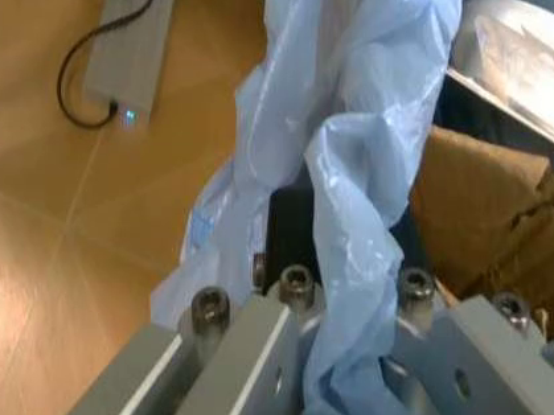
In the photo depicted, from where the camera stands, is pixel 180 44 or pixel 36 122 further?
pixel 180 44

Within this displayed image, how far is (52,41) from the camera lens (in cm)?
89.4

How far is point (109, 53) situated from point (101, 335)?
0.424 m

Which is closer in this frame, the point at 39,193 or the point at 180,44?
the point at 39,193

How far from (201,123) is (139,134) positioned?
0.140m

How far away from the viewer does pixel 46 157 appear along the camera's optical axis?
2.757ft

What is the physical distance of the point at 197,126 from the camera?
3.242 feet

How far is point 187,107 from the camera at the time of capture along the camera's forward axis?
3.240 feet

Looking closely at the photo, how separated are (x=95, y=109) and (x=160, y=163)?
15.2 centimetres

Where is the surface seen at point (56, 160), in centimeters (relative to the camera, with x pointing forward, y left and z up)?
(84.7, 42.4, 6.9)

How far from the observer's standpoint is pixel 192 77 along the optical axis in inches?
39.88

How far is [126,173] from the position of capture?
897 mm

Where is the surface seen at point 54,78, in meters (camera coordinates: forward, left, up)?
(0.880, 0.447, 0.196)

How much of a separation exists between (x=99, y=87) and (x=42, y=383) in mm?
423

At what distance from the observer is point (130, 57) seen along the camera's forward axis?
921 millimetres

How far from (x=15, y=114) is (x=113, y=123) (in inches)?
6.83

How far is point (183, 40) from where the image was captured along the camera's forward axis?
102.6 cm

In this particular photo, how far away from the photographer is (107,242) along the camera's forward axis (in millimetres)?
850

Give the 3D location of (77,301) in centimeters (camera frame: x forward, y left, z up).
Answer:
(80.5, 36.0, -12.7)

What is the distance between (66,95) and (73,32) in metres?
0.117
